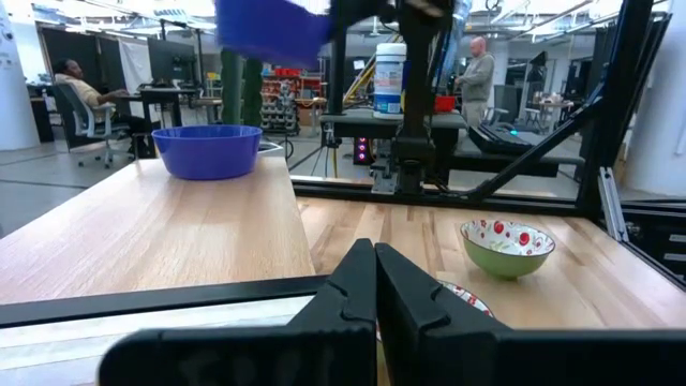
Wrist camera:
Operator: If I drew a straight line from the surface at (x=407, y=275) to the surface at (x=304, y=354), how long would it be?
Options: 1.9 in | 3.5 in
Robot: 1.9 in
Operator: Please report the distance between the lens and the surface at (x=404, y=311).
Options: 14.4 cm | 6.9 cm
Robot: 6.9 cm
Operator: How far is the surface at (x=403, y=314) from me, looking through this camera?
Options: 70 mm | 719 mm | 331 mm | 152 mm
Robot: 70 mm
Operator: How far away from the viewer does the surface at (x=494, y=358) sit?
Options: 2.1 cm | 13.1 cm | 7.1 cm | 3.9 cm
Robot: 3.9 cm
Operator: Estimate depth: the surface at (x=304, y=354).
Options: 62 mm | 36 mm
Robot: 36 mm
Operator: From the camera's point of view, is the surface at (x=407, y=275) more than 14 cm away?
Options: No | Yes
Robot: No
